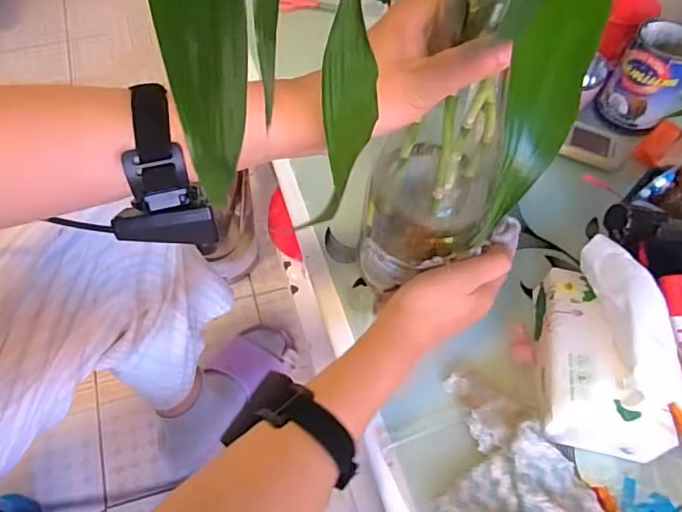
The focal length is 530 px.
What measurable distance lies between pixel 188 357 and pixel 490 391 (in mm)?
357

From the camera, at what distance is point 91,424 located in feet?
2.759

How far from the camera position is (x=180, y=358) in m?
0.612

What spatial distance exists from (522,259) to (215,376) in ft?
1.664

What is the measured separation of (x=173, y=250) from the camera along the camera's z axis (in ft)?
1.662

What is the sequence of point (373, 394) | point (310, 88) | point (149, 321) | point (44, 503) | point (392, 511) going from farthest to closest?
point (44, 503) → point (149, 321) → point (392, 511) → point (373, 394) → point (310, 88)

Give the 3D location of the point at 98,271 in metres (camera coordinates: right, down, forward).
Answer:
(-0.209, 0.013, 0.446)

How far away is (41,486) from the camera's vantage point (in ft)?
2.576

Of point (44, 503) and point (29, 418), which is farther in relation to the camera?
point (44, 503)

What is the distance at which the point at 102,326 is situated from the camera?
0.481 metres

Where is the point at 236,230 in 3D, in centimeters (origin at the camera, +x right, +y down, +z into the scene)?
(-18.3, -4.5, 92.4)

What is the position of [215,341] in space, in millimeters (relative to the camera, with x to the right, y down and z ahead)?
(-225, 152, 940)

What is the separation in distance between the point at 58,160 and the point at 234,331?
0.685 meters

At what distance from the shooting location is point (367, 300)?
523 millimetres

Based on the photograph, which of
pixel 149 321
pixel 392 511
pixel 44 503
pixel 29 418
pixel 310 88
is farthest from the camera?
pixel 44 503

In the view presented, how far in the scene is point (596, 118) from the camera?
2.226ft

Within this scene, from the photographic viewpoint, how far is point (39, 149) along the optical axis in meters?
0.289

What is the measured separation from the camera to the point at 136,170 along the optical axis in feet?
1.021

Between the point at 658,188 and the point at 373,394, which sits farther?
the point at 658,188

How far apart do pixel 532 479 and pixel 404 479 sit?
0.096 metres

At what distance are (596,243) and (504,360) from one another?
12.3cm

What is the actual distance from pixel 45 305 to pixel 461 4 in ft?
1.277

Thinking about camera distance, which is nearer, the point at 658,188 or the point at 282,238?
the point at 658,188
